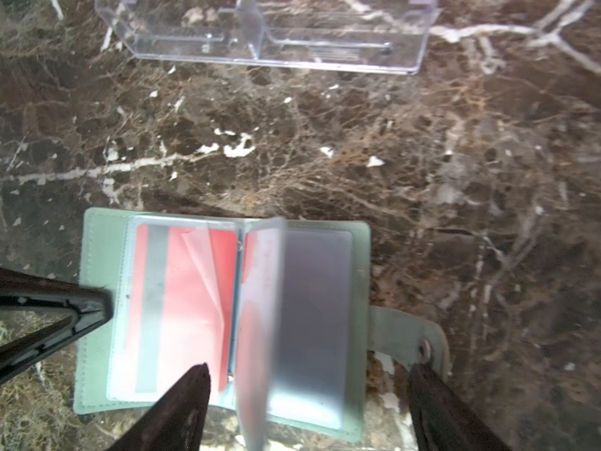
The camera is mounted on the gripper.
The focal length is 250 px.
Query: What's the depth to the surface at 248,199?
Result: 15.9 centimetres
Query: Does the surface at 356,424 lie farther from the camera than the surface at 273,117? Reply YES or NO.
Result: NO
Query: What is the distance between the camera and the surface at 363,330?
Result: 13.1 centimetres
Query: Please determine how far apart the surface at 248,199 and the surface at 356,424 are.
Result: 13.0 centimetres
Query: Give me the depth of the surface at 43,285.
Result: 12.7 centimetres
